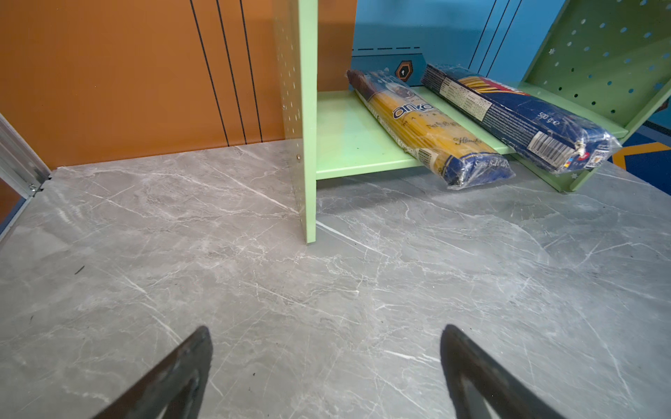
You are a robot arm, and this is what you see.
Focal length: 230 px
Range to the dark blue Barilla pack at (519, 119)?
Approximately 28.5 centimeters.

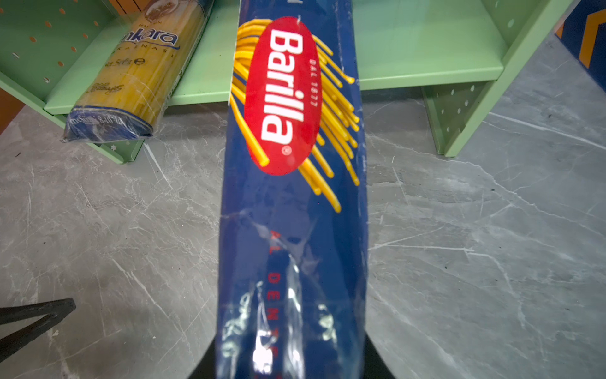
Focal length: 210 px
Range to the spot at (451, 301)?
Approximately 21.0 centimeters.

